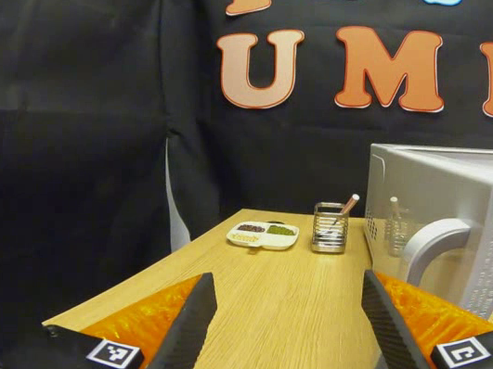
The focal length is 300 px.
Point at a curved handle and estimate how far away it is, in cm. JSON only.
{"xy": [429, 248], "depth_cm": 13.7}
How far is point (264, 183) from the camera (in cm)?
105.3
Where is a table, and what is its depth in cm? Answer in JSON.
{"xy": [285, 313], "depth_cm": 36.3}
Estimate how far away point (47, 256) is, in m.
0.531
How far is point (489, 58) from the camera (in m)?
0.811
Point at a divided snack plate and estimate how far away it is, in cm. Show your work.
Position in the image: (263, 235)
Endpoints: (227, 233), (298, 237)
Span in the image = √((298 - 227)² + (237 - 233)²) = 71 px
Real span ≈ 17.1 cm
Distance = focal length · real span / span in the image = 300 · 17.1 / 71 = 72.3 cm
